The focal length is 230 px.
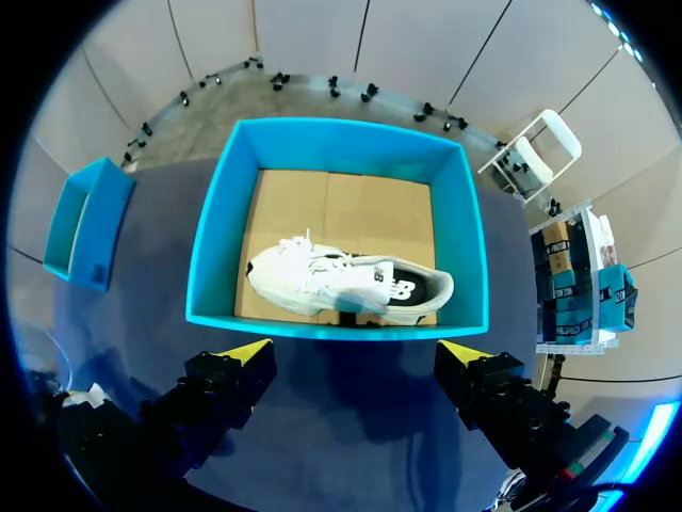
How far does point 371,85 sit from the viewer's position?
1445 mm

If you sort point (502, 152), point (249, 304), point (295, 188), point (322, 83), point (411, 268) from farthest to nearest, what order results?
point (322, 83) > point (502, 152) > point (295, 188) > point (249, 304) > point (411, 268)

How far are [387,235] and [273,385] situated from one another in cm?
33.4

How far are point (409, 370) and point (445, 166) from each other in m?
0.375

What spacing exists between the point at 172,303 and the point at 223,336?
0.133 metres

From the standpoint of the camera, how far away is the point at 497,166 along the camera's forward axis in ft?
4.755

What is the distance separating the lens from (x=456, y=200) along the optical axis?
33.8 cm

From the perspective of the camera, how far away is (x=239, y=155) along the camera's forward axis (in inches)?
11.45

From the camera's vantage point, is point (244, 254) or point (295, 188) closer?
point (244, 254)

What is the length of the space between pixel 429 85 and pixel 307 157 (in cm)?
167.2

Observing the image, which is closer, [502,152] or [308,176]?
[308,176]

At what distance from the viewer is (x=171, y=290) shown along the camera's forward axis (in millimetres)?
324

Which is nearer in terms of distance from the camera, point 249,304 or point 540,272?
point 249,304

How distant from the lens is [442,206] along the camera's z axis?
1.271 ft

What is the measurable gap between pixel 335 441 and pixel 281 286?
11.59 inches

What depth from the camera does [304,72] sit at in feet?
4.578

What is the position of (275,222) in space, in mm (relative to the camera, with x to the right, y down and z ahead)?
(-144, -72, 378)

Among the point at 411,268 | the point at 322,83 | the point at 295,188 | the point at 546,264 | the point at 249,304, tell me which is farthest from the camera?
the point at 322,83

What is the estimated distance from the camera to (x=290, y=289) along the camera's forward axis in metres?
0.284

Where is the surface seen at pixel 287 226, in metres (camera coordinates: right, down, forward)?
(-0.122, -0.063, 0.380)

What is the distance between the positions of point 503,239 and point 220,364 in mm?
566

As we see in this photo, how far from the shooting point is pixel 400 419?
0.331 meters

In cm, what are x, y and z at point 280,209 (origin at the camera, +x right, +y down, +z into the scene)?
(-13.7, -9.6, 38.5)
